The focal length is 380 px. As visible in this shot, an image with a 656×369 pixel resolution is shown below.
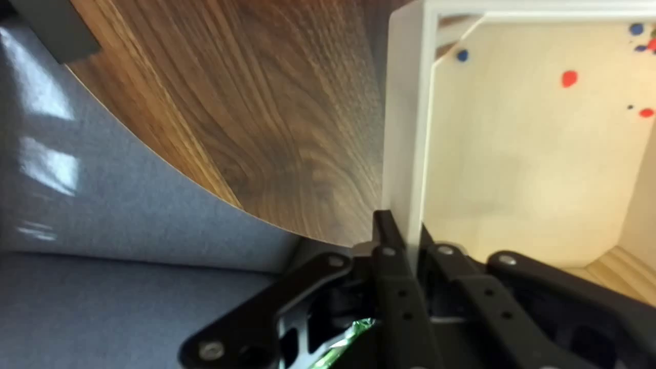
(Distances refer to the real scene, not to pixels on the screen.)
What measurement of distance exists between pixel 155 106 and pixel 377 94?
163 millimetres

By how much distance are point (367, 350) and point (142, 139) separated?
24.4 centimetres

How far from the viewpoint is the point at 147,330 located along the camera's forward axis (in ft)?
3.391

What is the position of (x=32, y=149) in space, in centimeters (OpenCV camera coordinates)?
(-68.6, -8.6, 86.5)

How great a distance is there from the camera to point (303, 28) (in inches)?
9.79

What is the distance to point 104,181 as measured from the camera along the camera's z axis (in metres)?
0.952

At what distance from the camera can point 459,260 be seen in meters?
0.123

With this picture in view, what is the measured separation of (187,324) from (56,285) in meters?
0.357

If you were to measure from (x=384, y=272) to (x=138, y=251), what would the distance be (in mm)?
1190

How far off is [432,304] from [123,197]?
1.048 meters

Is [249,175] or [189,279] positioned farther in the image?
[189,279]

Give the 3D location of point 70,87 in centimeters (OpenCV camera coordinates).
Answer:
(-55.2, -21.2, 79.9)

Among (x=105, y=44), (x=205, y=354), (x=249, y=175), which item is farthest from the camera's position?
(x=249, y=175)

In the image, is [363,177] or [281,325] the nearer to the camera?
[281,325]

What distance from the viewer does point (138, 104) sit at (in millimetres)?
253

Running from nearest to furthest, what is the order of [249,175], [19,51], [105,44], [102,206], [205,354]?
[205,354] < [105,44] < [249,175] < [19,51] < [102,206]

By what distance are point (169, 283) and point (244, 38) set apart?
1091mm

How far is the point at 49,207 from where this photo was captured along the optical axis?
0.967 meters

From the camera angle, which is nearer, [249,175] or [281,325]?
[281,325]

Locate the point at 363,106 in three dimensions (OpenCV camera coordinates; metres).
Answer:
(0.026, -0.065, 0.301)

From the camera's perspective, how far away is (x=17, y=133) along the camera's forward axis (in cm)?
83.7

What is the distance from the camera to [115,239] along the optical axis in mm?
1079

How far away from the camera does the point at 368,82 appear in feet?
0.944
